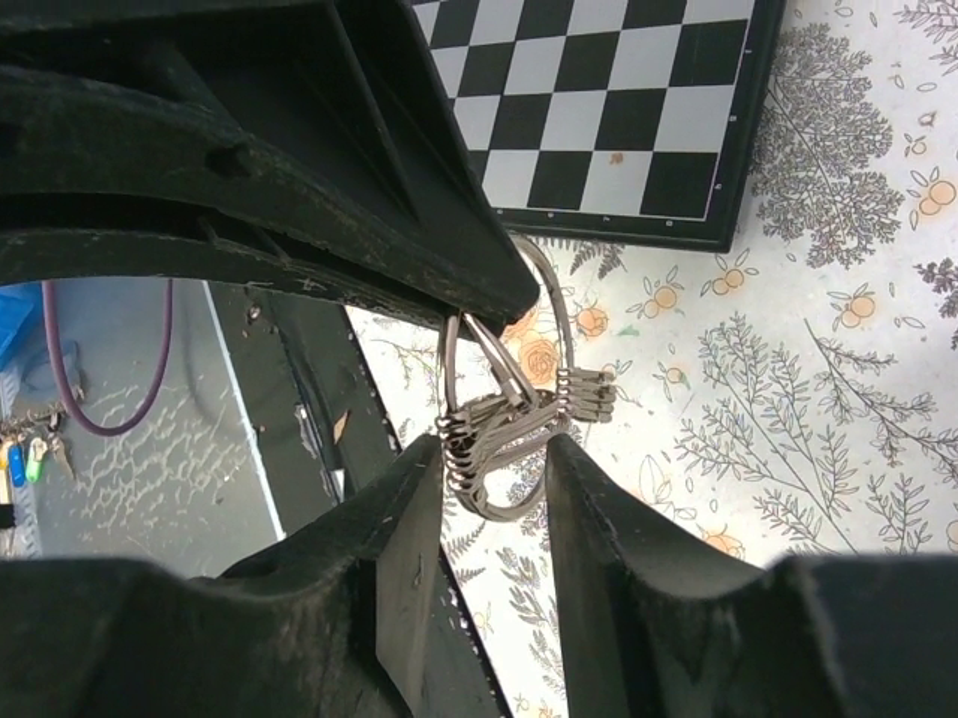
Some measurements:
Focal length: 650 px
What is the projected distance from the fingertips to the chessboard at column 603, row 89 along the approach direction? 0.274 metres
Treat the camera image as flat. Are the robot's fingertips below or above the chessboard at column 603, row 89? Below
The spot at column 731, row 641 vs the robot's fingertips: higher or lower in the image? Lower
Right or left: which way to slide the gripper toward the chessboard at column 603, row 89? Right
